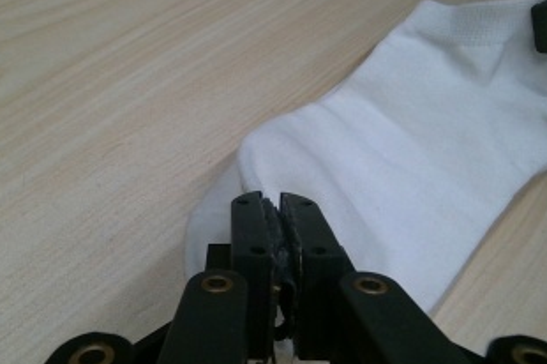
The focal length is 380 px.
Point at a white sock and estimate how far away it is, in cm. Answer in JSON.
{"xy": [413, 151], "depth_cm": 14.7}
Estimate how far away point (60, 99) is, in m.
0.151
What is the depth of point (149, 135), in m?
0.149
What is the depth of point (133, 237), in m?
0.129
